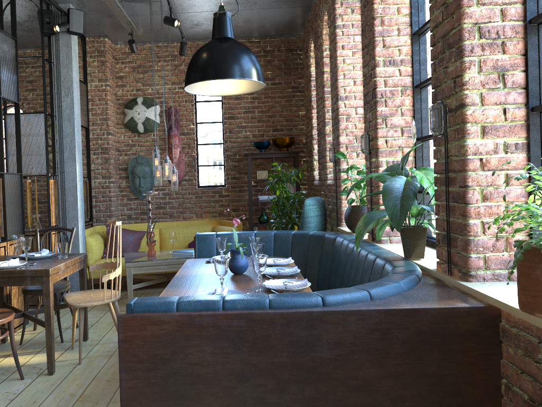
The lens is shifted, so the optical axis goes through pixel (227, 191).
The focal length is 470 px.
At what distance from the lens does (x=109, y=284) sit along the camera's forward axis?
6.14 m

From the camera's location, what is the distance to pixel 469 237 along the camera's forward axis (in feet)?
6.14

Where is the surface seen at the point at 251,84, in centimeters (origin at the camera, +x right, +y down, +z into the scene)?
(17, -72, 315)

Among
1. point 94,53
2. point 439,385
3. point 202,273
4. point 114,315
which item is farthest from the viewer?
point 94,53

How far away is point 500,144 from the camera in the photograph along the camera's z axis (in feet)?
6.07

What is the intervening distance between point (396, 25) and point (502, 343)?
2151 millimetres

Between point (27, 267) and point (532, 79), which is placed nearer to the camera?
point (532, 79)

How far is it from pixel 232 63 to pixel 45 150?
296cm

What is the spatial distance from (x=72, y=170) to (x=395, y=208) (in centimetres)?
393

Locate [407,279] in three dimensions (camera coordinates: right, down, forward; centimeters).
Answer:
(76, 37, 196)

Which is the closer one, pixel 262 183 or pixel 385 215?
pixel 385 215

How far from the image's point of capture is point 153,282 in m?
4.96

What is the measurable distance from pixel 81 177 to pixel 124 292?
147cm

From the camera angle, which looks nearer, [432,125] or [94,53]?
[432,125]

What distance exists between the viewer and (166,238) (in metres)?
6.30

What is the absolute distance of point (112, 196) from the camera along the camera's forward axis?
20.9 feet

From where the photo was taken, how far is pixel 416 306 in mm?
1661

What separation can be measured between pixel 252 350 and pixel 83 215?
409cm

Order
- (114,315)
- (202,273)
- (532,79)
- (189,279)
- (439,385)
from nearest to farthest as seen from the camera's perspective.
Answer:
1. (439,385)
2. (532,79)
3. (189,279)
4. (202,273)
5. (114,315)

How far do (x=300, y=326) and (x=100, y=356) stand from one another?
2.31m

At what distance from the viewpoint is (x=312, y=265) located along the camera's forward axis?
3.82m

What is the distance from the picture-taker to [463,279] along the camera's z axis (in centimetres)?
190

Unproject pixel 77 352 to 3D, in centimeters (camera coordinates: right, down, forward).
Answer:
(-115, 124, 360)
